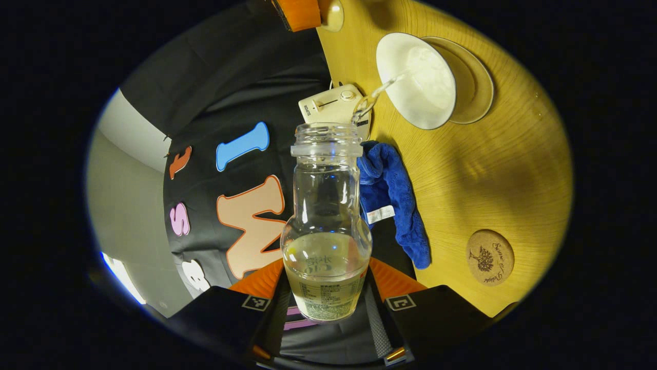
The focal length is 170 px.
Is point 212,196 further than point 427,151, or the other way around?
point 212,196

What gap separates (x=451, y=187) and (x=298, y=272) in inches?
8.02

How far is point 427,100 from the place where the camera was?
0.288 ft

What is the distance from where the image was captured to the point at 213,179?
1.831 ft

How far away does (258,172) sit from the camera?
0.530 meters

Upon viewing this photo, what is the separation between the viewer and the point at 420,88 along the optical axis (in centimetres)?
8.8

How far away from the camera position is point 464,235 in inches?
6.05

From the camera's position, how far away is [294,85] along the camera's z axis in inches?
21.49

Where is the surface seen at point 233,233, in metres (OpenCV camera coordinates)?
(-0.339, 0.179, 0.498)

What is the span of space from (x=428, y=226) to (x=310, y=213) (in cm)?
28.3

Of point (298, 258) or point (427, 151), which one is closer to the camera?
point (298, 258)

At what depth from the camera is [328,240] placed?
3.14 inches

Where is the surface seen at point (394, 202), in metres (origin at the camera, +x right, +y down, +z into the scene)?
(0.137, 0.031, 0.318)

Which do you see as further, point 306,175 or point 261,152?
point 261,152

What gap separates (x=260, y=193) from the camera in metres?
0.510

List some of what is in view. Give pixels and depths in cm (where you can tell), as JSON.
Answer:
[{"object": "open white teacup", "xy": [415, 82], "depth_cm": 8.8}, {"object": "round cork coaster", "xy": [490, 257]}]

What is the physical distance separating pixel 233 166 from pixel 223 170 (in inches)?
2.25

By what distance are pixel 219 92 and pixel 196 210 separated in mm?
601
